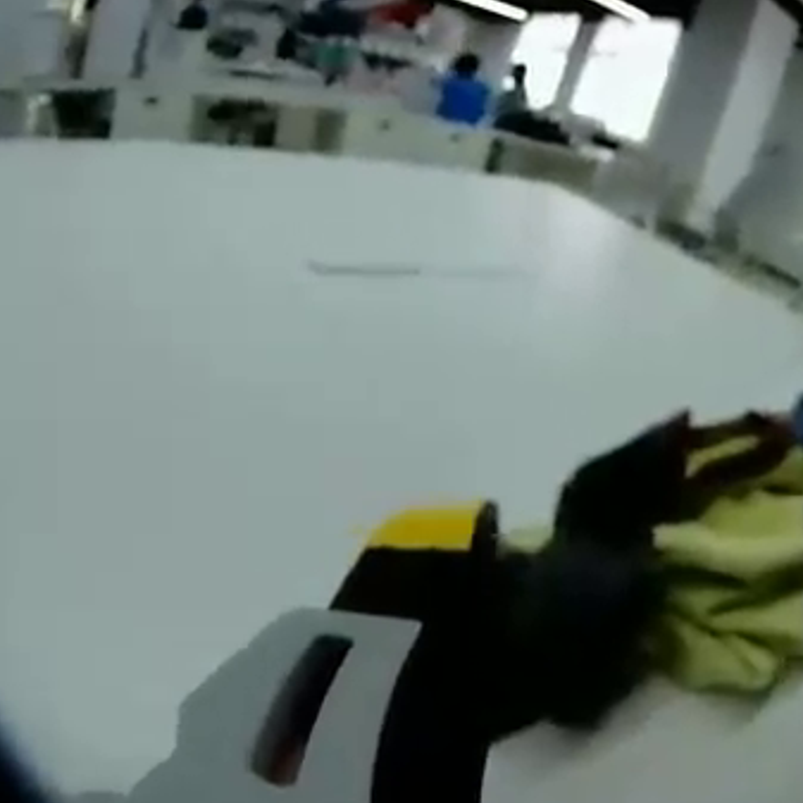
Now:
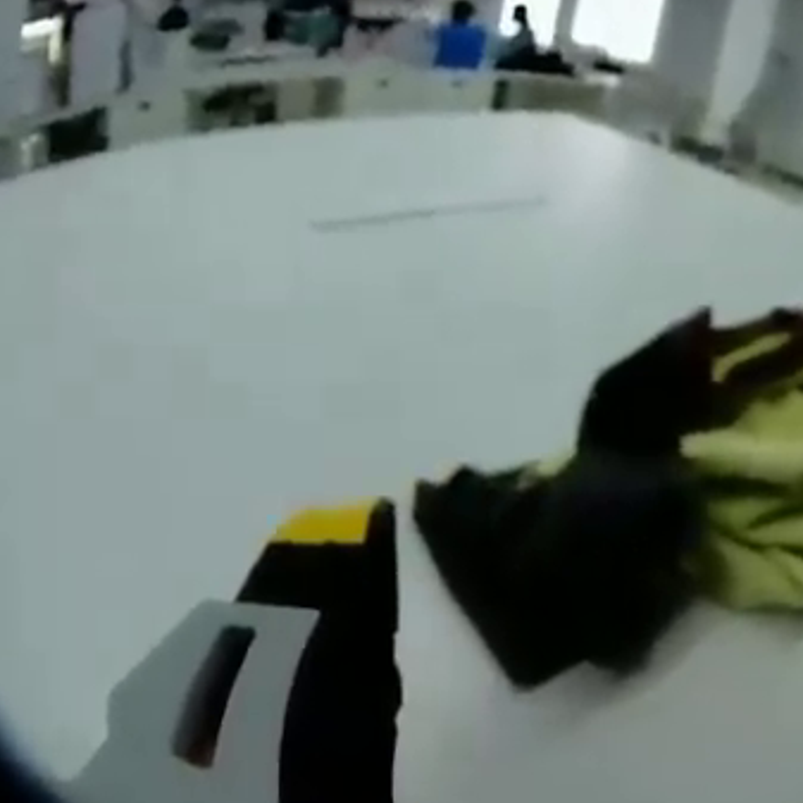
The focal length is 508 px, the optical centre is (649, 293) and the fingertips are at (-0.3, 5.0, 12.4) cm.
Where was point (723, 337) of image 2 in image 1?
[698, 435]
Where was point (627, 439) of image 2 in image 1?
[601, 525]
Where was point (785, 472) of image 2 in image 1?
[743, 567]
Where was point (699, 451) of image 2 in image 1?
[667, 541]
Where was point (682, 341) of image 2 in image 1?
[662, 440]
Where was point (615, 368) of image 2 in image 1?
[597, 460]
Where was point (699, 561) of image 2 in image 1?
[658, 641]
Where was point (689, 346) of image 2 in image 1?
[668, 444]
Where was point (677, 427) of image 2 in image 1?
[649, 518]
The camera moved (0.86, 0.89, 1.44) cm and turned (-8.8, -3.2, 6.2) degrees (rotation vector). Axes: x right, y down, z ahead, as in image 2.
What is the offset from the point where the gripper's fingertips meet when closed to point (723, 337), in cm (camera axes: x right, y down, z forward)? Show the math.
In image 1: (698, 435)
Lens distortion: too large to triangulate
Depth by eye ≈ 27.1 cm
Right of the camera = (x − centre x) × depth / focal length = (723 − 649) × 27.1 / 508 = 3.9 cm
Down from the camera = (y − centre y) × depth / focal length = (337 − 293) × 27.1 / 508 = 2.3 cm
From the fingertips = (right, down, depth) − fingertips = (3.9, 2.3, 27.1) − (-0.3, 5.0, 12.4) = (4.2, -2.7, 14.7) cm
Would closing now pinch that exact spot? no
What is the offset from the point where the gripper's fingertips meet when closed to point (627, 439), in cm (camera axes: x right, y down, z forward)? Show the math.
In image 1: (601, 525)
Lens distortion: noticeable, but triangulation still works here
Without the rotation = (601, 525) rotated by (8.8, 3.2, -6.2) degrees = (651, 438)
Parallax in x = 651 − 627 = 24 px
Pixels from centre = 651 − 649 = 2 px
Depth = (focal length × move right − pixels from centre × move ahead) / parallax = (508 × 0.86 − 2 × 1.44) / 24 = (436.88 − 2.88) / 24 = 434 / 24 = 18.1 cm
Right of the camera ≈ -0.8 cm
Down from the camera ≈ 5.4 cm
From the fingertips = (right, down, depth) − fingertips = (-0.8, 5.4, 18.1) − (-0.3, 5.0, 12.4) = (-0.5, 0.4, 5.7) cm
Would closing now pinch that exact spot? no
